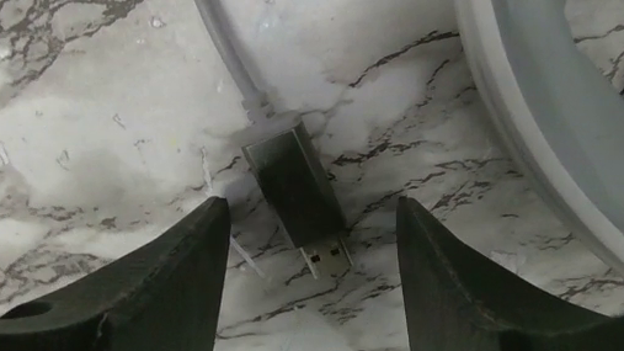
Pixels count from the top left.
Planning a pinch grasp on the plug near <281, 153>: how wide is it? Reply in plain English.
Edge to edge, the plug near <281, 153> spans 17 mm.

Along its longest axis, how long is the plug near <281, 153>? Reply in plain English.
The estimate for the length of the plug near <281, 153> is 50 mm.

